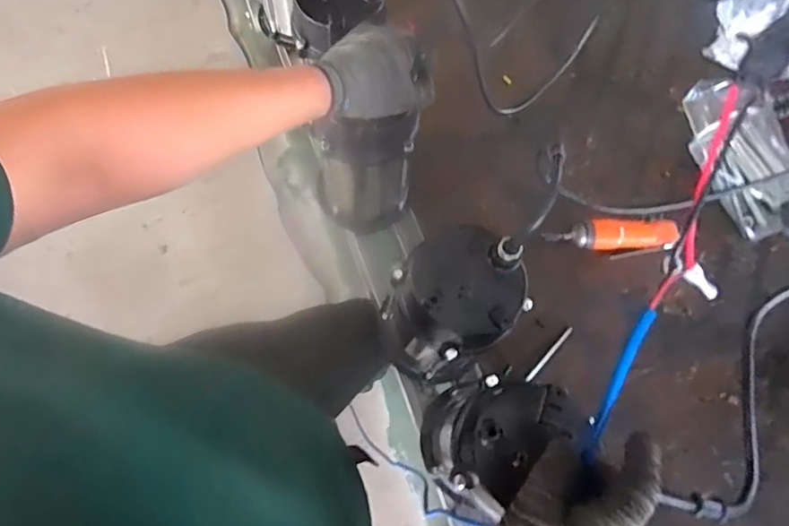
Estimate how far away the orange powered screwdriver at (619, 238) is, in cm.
77.3
